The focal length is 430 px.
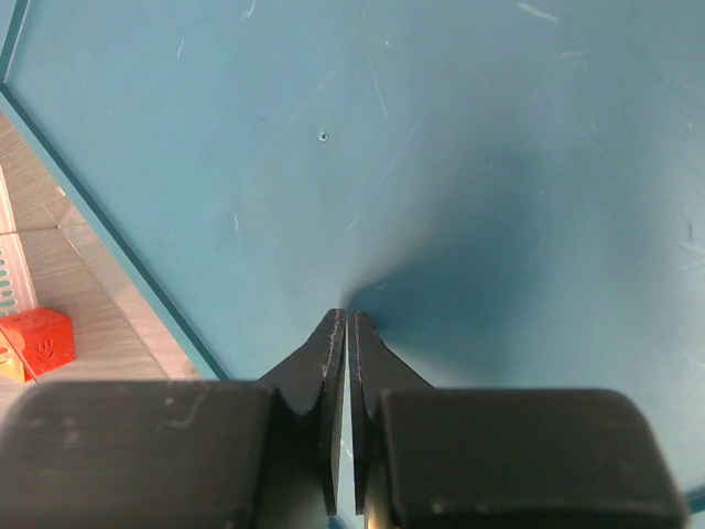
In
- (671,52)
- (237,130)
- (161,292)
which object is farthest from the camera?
(161,292)

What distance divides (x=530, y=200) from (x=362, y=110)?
0.181 feet

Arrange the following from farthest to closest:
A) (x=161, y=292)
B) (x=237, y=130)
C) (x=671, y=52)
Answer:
(x=161, y=292) → (x=237, y=130) → (x=671, y=52)

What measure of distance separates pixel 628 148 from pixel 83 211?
203mm

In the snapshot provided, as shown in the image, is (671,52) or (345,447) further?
(345,447)

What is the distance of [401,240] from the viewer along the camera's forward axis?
133mm

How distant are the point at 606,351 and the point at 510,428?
10.2 centimetres

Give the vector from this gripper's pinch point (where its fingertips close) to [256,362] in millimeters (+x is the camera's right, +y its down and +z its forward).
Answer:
(-36, 21, 20)

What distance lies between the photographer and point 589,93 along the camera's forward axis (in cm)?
10.5

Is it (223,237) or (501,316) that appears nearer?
(501,316)

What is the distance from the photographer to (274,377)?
8.8 centimetres

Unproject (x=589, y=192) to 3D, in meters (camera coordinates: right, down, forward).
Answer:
(0.060, -0.018, 0.109)

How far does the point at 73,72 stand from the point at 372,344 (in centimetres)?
17.1

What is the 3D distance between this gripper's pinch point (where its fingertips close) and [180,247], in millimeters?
75

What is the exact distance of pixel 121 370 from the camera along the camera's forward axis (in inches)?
17.71

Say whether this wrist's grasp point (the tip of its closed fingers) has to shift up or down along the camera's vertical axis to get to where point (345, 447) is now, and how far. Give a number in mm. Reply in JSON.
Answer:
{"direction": "down", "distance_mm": 49}

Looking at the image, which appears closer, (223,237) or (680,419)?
(680,419)

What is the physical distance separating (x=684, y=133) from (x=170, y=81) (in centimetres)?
16.0

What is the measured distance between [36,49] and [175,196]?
0.094 metres

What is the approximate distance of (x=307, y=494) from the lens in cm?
6.9

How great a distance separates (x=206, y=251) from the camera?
0.550 ft

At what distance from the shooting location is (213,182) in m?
0.159

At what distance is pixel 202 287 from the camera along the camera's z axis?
17.3 cm

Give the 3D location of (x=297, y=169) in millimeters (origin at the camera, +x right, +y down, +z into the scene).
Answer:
(-19, -31, 143)

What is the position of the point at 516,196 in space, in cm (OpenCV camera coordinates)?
(4.4, -1.8, 11.7)

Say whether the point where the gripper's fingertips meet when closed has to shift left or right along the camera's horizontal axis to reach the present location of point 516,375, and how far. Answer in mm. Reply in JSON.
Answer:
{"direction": "right", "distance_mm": 51}

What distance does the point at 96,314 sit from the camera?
17.39 inches
